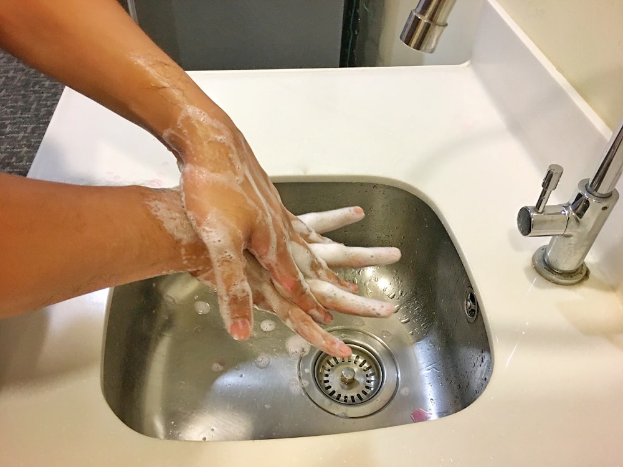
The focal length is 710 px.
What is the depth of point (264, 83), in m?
0.873
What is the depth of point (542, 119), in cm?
74.2
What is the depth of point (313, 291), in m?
0.675
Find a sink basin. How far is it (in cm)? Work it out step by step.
Location: (280, 365)
Endpoints: (102, 387), (476, 303)
Size in the image = sqrt((476 - 102)^2 + (387 - 303)^2) = 383 px
True size ≈ 41.3 cm
Distance = focal length * true size / size in the image = 710 * 41.3 / 383 = 76.6 cm
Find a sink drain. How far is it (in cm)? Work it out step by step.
Location: (352, 376)
Endpoints: (303, 386), (395, 366)
Size in the image = sqrt((395 - 303)^2 + (386 - 366)^2) = 94 px
True size ≈ 10.4 cm
Distance = focal length * true size / size in the image = 710 * 10.4 / 94 = 78.6 cm
